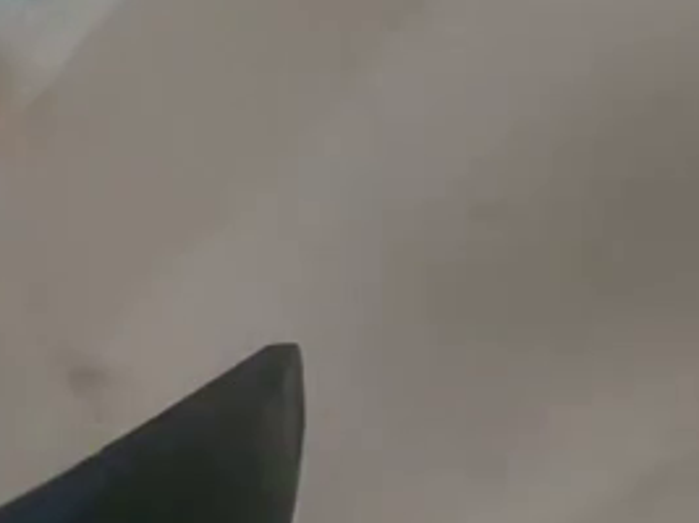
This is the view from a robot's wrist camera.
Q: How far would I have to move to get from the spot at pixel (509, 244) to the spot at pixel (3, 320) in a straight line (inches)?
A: about 4.4 inches
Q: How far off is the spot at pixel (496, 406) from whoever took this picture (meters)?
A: about 0.166 meters
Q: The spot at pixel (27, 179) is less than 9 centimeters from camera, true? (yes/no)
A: no
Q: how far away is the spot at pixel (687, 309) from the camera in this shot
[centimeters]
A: about 15.3 centimeters
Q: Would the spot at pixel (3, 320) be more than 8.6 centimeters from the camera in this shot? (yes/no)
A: yes
